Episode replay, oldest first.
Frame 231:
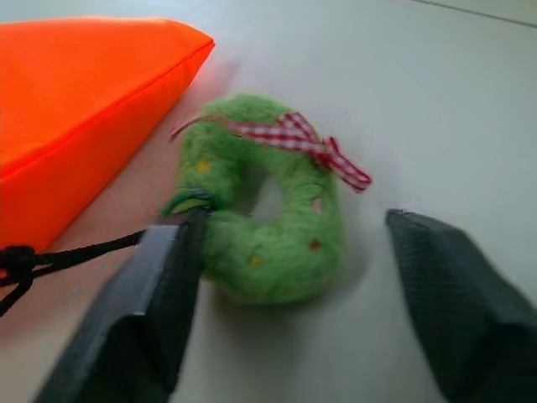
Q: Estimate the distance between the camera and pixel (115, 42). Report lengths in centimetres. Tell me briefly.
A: Looking through the camera, pixel (115, 42) is about 13.4 cm away.
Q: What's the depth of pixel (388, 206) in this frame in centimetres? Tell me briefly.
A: The range from the camera to pixel (388, 206) is 10.5 cm.
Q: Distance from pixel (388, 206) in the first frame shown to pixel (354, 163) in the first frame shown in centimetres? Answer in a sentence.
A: The estimated distance from pixel (388, 206) in the first frame shown to pixel (354, 163) in the first frame shown is 2.0 cm.
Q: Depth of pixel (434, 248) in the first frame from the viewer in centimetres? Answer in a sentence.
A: The camera sees pixel (434, 248) in the first frame at a depth of 7.4 cm.
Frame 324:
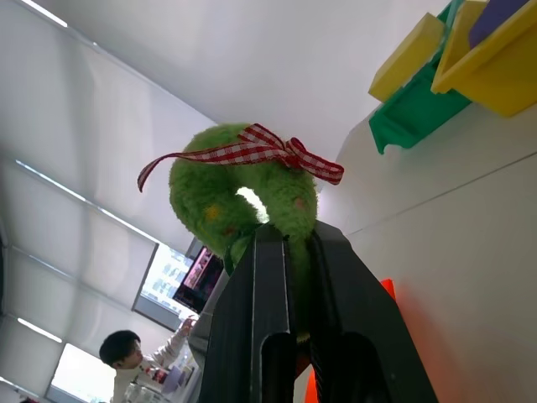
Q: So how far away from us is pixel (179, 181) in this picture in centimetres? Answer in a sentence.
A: The distance between the camera and pixel (179, 181) comes out to 10.8 cm.
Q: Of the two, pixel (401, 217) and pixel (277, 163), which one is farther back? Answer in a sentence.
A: Seen from the camera, of pixel (401, 217) and pixel (277, 163) the further one is pixel (401, 217).
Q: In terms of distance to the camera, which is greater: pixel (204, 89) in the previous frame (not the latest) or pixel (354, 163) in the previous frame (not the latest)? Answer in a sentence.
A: Between pixel (204, 89) in the previous frame (not the latest) and pixel (354, 163) in the previous frame (not the latest), the one lying at greater depth is pixel (204, 89) in the previous frame (not the latest).
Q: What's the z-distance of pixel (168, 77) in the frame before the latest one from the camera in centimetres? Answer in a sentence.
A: The z-distance from the camera to pixel (168, 77) in the frame before the latest one is 13.5 cm.
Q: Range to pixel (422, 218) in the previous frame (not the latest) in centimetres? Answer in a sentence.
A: The range from the camera to pixel (422, 218) in the previous frame (not the latest) is 8.4 cm.
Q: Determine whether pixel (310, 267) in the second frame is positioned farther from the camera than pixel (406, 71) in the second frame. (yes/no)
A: No
